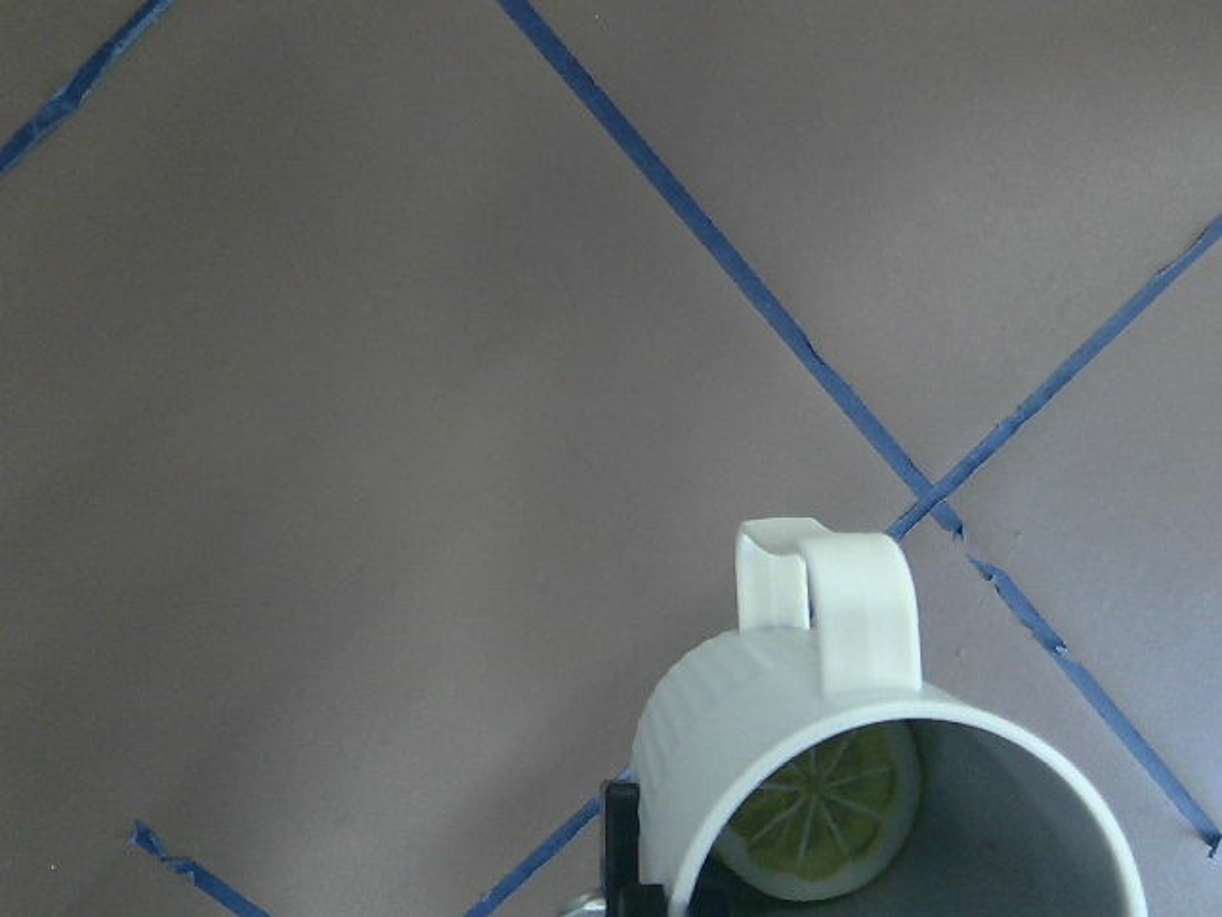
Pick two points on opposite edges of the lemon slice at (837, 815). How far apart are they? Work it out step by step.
Real size ≈ 5.0 cm
Edge pixels: (748, 883), (917, 756)
Size in pixels = √((917 - 748)² + (883 - 756)²) = 211 px
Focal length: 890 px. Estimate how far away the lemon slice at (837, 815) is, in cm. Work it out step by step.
Distance from the camera = focal length × real size / size in pixels = 890 × 5.0 / 211 = 21.1 cm
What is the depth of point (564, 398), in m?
0.419
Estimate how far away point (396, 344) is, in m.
0.402
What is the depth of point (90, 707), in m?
0.415
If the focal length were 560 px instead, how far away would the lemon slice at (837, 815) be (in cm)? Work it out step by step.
Distance from the camera = focal length × real size / size in pixels = 560 × 5.0 / 211 = 13.3 cm
